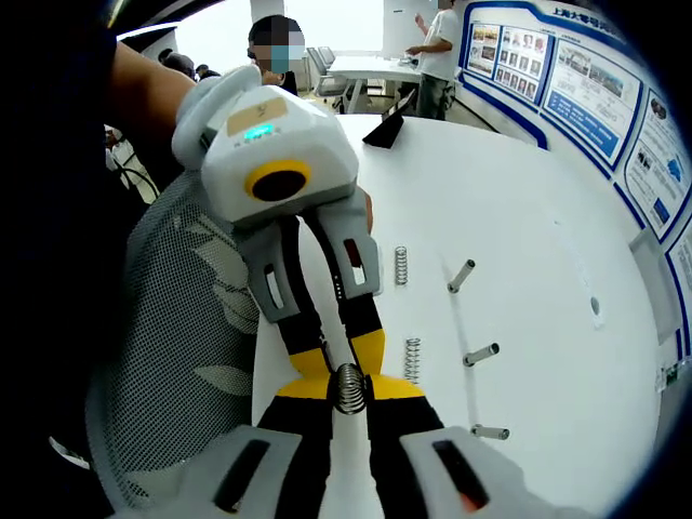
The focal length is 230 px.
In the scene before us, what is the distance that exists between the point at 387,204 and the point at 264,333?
0.268 metres

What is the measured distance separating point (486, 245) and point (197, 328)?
1.353 feet

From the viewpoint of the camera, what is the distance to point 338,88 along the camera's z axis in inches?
66.97

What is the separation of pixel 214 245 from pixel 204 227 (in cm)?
2.7

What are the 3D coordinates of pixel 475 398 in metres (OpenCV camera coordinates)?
(0.141, 0.149, 0.197)

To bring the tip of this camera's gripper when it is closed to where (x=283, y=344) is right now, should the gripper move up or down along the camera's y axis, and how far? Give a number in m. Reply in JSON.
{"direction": "down", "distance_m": 0.026}

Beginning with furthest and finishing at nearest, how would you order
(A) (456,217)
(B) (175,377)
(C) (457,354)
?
1. (A) (456,217)
2. (C) (457,354)
3. (B) (175,377)

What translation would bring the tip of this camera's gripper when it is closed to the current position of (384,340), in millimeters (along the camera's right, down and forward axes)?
(16, -18, 4)

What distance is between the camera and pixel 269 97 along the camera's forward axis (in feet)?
0.232

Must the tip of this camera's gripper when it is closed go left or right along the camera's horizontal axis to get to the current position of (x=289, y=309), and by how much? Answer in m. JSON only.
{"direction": "left", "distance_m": 0.039}

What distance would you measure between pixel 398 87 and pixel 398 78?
2.565 ft

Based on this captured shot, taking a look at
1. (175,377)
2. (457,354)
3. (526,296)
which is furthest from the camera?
(526,296)

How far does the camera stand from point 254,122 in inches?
2.65

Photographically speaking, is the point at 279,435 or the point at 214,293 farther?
the point at 214,293

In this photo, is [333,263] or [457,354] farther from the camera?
[457,354]

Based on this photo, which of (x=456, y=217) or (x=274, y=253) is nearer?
(x=274, y=253)

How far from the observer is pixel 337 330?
0.249 metres

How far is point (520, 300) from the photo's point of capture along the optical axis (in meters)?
0.261

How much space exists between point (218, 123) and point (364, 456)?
0.282 metres

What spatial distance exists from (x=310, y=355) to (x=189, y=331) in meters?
0.164

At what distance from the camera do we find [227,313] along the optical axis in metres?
0.254

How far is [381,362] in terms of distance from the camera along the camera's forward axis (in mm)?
128

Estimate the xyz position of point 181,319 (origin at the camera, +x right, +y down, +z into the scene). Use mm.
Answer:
(-180, 56, 189)

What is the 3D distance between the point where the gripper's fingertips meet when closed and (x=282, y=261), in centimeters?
7.8

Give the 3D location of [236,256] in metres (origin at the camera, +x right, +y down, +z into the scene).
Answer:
(-0.156, -0.014, 0.285)

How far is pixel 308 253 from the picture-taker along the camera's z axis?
1.008ft

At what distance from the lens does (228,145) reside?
66 millimetres
